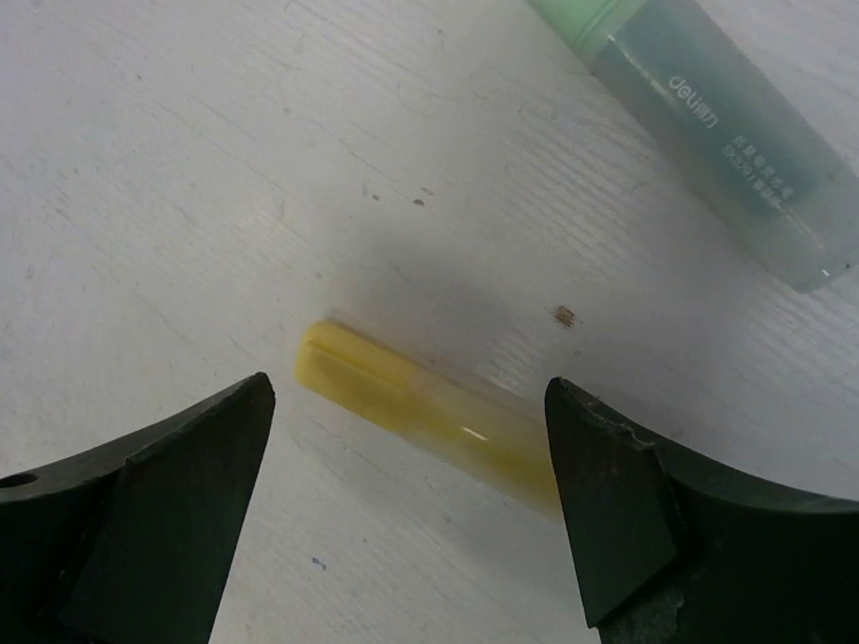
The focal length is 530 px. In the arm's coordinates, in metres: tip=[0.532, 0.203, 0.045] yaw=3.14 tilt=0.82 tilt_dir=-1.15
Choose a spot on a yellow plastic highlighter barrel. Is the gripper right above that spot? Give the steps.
Yellow plastic highlighter barrel: at (485, 439)
Spot straight below the gripper: (432, 374)
Gap right in the picture: about 0.017 m
Gap up in the picture: about -0.019 m
Picture right, in the arm's axes = (cos(yaw), sin(yaw)) = (cos(3.14), sin(3.14)) = (-1.000, 0.002)
Picture up, in the arm's axes = (-sin(yaw), cos(yaw)) = (-0.002, -1.000)
Move = gap right * picture right + gap up * picture up = 0.017 * (-1.000, 0.002) + (-0.019) * (-0.002, -1.000) = (-0.017, 0.019) m
Goal = tip + move = (0.532, 0.203) + (-0.017, 0.019) = (0.515, 0.222) m
Distance to move = sqrt((-0.017)^2 + 0.019^2) = 0.025 m
Lined up (within 0.02 m)? 0.025 >= 0.02, so no
